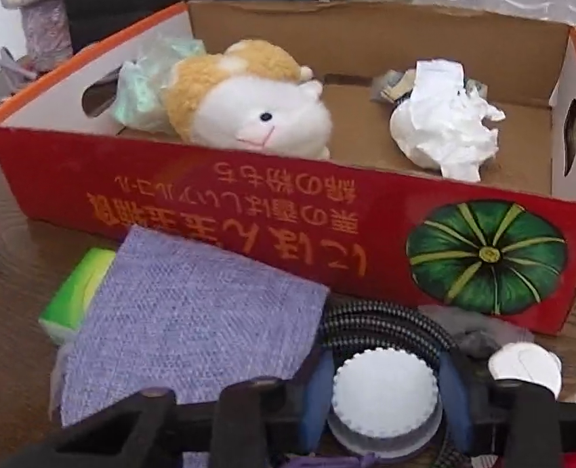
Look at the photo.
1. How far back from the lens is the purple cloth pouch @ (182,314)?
About 18.2cm from the camera.
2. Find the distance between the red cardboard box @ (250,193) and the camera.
I'd say 19.7cm.
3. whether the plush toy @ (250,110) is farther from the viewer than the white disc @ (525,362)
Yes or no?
Yes
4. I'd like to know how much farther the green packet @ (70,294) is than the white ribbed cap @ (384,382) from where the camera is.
By about 8.7cm.
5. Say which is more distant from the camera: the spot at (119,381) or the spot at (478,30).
The spot at (478,30) is more distant.
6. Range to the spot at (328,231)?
It's roughly 19.3cm from the lens.
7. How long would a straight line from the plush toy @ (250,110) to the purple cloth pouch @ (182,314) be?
Roughly 13.2cm.
